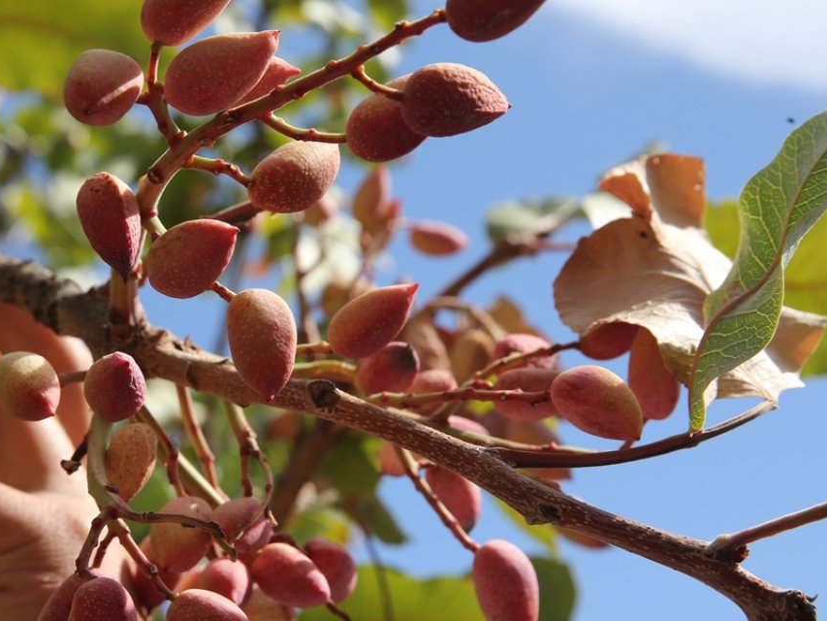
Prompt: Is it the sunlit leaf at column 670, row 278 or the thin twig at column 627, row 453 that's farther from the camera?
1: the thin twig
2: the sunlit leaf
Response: 2

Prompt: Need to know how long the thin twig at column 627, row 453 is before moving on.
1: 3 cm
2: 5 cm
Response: 2

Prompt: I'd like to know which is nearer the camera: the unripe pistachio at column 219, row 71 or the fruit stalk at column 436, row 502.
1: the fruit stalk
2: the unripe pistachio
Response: 2

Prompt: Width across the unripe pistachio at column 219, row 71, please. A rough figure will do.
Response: 1 cm

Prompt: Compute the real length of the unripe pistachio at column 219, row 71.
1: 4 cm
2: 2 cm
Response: 2

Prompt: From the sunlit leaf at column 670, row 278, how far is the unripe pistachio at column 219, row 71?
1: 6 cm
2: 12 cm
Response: 2

